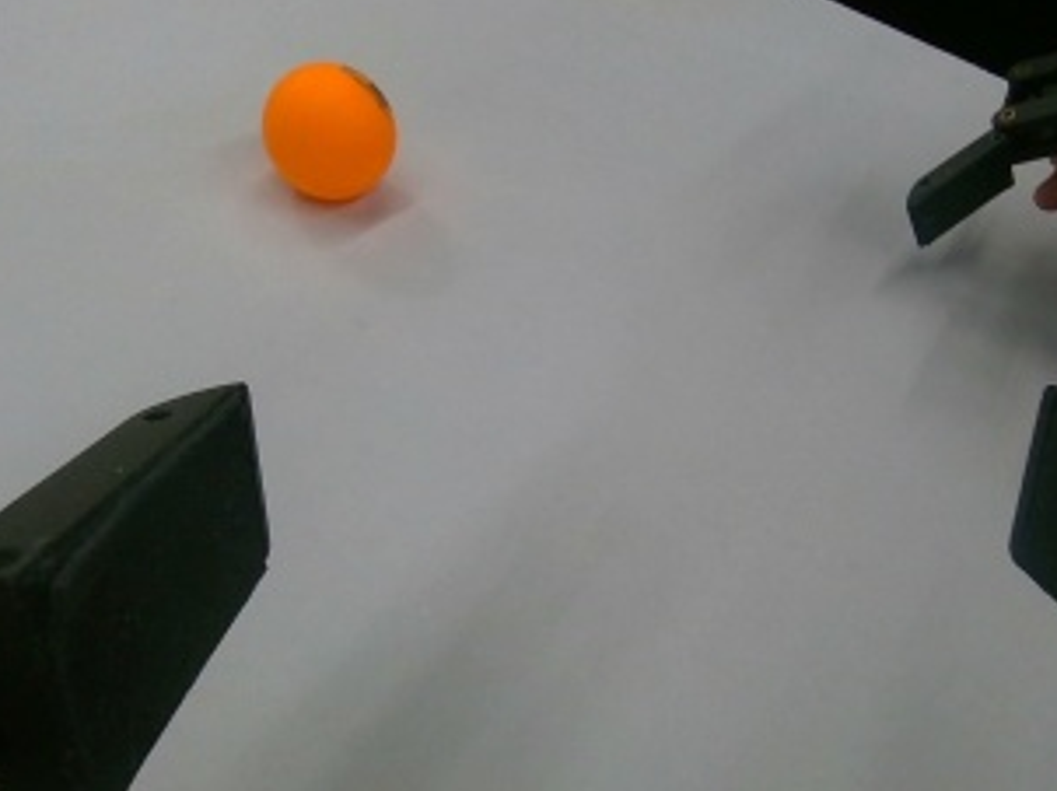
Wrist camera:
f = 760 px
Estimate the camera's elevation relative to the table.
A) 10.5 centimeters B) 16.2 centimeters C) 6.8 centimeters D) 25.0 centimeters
B
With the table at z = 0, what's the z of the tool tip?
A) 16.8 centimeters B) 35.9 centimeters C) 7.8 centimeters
C
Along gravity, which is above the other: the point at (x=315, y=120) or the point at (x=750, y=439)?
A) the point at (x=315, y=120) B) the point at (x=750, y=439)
A
